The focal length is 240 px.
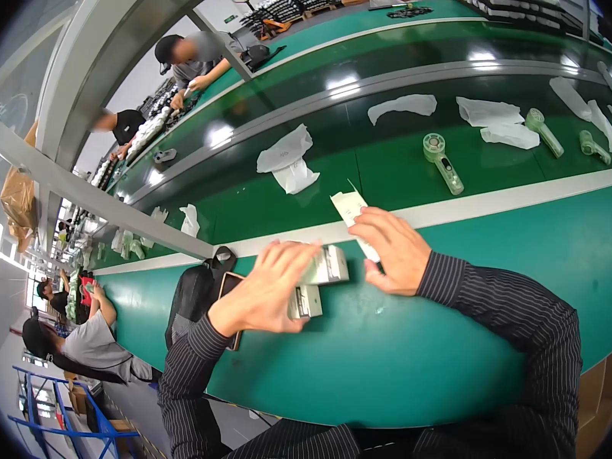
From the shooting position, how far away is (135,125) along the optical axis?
169.9 centimetres

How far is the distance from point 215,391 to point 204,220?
0.485 m

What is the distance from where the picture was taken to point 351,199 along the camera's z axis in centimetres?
38.9

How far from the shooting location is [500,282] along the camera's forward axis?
0.773ft

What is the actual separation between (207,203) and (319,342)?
1.686 ft

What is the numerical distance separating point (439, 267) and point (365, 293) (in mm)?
132

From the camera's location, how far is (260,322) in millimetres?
302

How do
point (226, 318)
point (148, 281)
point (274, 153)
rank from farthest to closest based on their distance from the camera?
point (148, 281) → point (274, 153) → point (226, 318)

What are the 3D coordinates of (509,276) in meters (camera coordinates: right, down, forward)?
(0.288, 0.068, 0.234)

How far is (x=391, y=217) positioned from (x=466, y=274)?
0.461ft

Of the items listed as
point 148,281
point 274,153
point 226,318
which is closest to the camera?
point 226,318

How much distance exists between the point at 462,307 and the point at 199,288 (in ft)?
1.626

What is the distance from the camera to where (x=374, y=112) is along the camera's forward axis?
46.7cm

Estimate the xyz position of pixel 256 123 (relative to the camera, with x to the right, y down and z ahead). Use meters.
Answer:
(-0.172, -0.359, 0.731)

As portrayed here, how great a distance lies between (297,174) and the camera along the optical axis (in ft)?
1.651

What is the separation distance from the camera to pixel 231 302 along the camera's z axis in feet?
1.021

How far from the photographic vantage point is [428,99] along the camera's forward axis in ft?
1.296

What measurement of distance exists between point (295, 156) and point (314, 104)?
0.690 ft

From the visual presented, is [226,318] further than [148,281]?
No

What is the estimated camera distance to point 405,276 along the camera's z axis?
0.296m

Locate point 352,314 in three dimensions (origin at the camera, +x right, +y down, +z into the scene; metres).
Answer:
(0.078, 0.143, 0.372)
